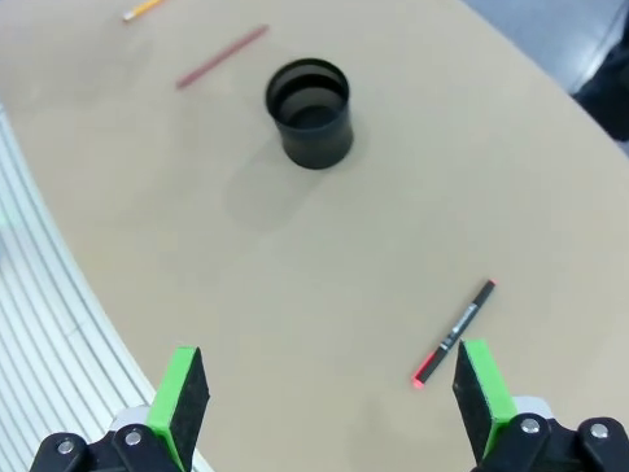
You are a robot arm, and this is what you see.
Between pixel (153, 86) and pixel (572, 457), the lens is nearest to pixel (572, 457).
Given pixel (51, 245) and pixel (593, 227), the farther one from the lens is pixel (51, 245).
